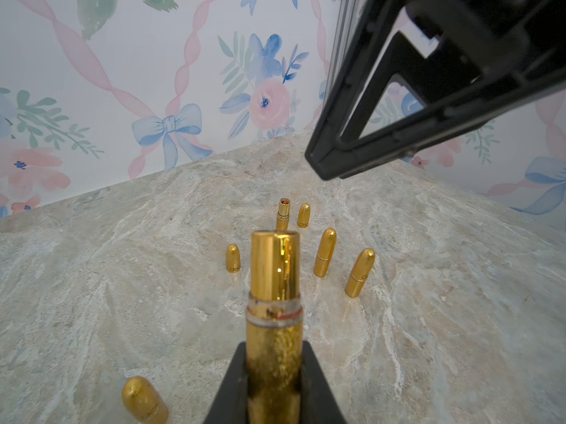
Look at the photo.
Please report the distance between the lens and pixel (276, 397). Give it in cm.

Depth: 6.5 centimeters.

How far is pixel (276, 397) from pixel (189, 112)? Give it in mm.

Around 535 millimeters.

